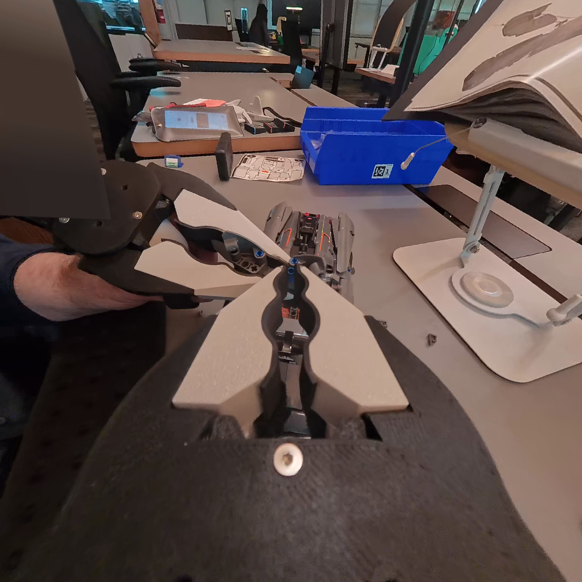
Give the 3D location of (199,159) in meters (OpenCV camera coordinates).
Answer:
(-0.226, -0.325, 0.603)

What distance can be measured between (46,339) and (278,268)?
0.943 ft

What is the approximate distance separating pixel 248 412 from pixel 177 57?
6.336 ft

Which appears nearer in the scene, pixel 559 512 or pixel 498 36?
pixel 559 512

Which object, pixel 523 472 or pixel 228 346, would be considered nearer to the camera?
pixel 228 346

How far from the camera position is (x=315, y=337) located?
84 millimetres

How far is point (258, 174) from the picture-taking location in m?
0.560

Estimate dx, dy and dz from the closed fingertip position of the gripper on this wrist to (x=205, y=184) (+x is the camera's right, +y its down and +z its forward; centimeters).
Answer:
(-6.2, -6.2, 2.3)

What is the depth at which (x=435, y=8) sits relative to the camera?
4745mm

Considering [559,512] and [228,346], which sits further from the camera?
[559,512]

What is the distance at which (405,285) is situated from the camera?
0.343 meters

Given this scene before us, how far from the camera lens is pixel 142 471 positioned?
48 mm

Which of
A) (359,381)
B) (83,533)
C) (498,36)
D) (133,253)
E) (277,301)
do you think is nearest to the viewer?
(83,533)

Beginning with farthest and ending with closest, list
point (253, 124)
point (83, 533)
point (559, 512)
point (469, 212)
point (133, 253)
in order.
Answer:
1. point (253, 124)
2. point (469, 212)
3. point (559, 512)
4. point (133, 253)
5. point (83, 533)

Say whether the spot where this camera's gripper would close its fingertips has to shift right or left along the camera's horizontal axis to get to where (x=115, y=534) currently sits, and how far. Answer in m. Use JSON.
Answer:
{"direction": "left", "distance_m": 0.029}

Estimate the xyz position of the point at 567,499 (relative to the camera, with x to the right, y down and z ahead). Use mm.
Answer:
(216, 162, 190)

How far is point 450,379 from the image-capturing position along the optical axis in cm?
25.2

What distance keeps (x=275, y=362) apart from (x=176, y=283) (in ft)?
0.351

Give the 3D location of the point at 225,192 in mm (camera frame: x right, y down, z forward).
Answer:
(-134, -201, 497)

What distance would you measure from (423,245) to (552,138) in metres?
0.202

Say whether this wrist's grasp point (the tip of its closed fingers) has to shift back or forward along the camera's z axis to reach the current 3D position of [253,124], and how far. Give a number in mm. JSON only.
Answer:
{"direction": "forward", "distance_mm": 561}

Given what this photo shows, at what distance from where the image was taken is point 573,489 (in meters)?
0.194

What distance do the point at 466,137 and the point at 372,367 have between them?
33.6cm

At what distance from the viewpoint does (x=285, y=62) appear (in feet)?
4.766

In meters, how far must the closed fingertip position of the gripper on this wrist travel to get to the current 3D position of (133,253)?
0.102

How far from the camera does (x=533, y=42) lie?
9.60 inches

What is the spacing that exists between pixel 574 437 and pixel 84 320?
0.480m
